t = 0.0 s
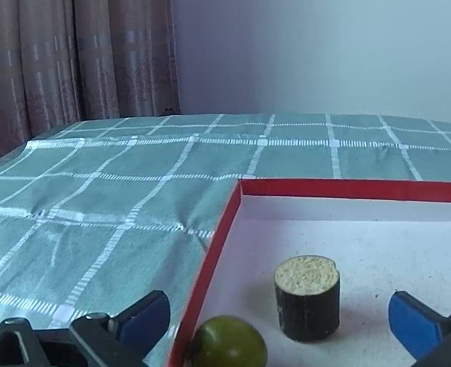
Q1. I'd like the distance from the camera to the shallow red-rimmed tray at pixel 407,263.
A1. The distance between the lens and the shallow red-rimmed tray at pixel 407,263 is 8.9 in.

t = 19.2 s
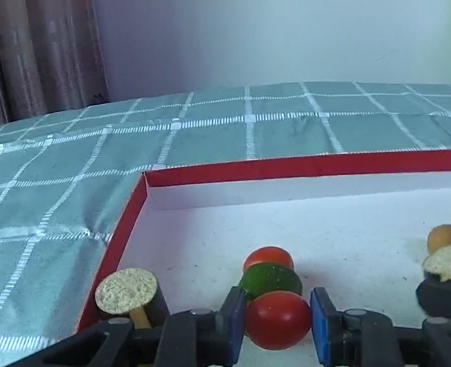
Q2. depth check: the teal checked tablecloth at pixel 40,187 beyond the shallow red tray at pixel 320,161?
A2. Yes.

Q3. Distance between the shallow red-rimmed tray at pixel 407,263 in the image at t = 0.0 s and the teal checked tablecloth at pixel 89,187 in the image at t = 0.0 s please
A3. The vector from the shallow red-rimmed tray at pixel 407,263 in the image at t = 0.0 s to the teal checked tablecloth at pixel 89,187 in the image at t = 0.0 s has a length of 12.5 in.

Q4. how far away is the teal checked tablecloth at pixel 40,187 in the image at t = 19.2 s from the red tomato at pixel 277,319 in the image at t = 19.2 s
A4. Between the red tomato at pixel 277,319 in the image at t = 19.2 s and the teal checked tablecloth at pixel 40,187 in the image at t = 19.2 s, the distance is 12.4 in.

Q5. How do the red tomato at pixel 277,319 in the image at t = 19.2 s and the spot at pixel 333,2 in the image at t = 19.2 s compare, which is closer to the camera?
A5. Of the spot at pixel 333,2 in the image at t = 19.2 s and the red tomato at pixel 277,319 in the image at t = 19.2 s, the one nearer the lens is the red tomato at pixel 277,319 in the image at t = 19.2 s.

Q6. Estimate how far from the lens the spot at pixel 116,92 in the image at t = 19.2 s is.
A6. As far as I can tell, the spot at pixel 116,92 in the image at t = 19.2 s is 50.3 in from the camera.

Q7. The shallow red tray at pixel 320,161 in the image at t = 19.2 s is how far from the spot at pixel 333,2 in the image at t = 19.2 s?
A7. Going straight from the spot at pixel 333,2 in the image at t = 19.2 s to the shallow red tray at pixel 320,161 in the image at t = 19.2 s covers 34.3 in.

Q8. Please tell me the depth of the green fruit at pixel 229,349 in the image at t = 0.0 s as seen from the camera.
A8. The camera's distance to the green fruit at pixel 229,349 in the image at t = 0.0 s comes out to 5.8 in.

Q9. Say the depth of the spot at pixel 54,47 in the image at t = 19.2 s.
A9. Measured from the camera, the spot at pixel 54,47 in the image at t = 19.2 s is 41.1 in away.

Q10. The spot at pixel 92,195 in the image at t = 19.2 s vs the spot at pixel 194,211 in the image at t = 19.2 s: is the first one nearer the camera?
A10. No.

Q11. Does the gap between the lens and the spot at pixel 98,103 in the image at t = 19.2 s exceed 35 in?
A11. Yes.

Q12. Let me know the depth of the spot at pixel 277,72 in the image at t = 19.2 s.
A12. The spot at pixel 277,72 in the image at t = 19.2 s lies at roughly 43.4 in from the camera.

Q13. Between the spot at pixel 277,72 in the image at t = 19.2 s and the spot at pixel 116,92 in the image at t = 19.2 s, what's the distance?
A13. Measured in 3D, the distance from the spot at pixel 277,72 in the image at t = 19.2 s to the spot at pixel 116,92 in the image at t = 19.2 s is 22.8 in.

